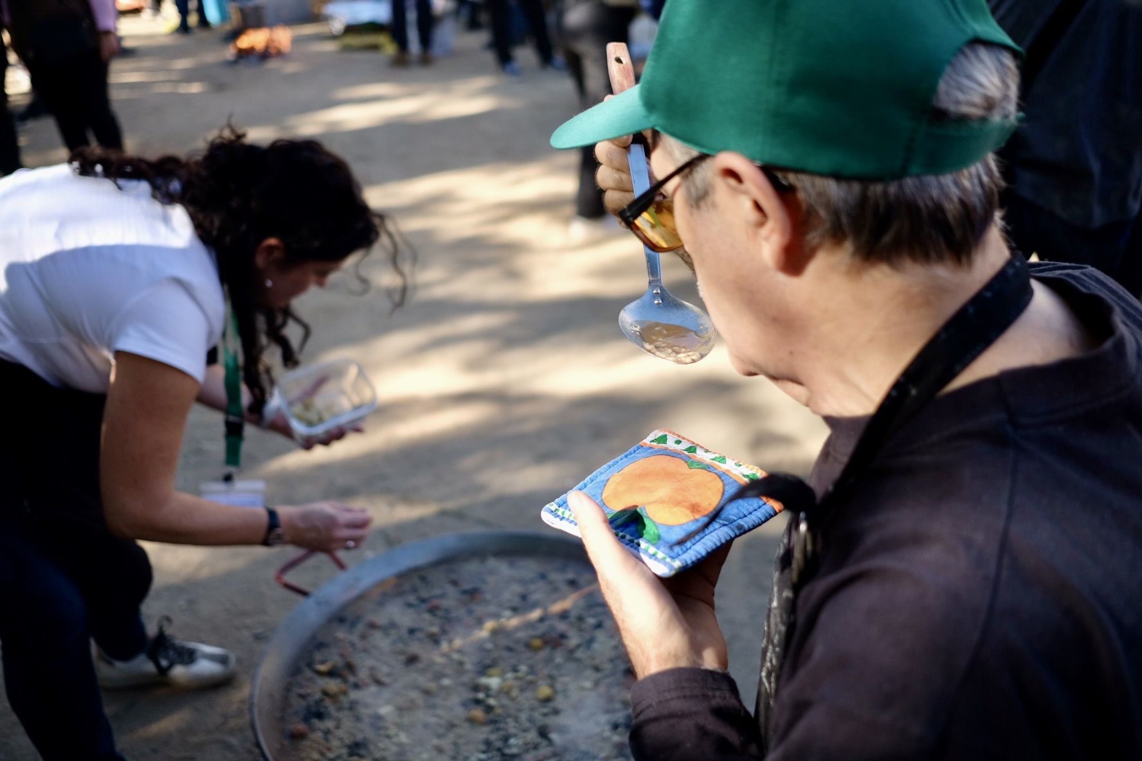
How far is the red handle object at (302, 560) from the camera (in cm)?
237.5
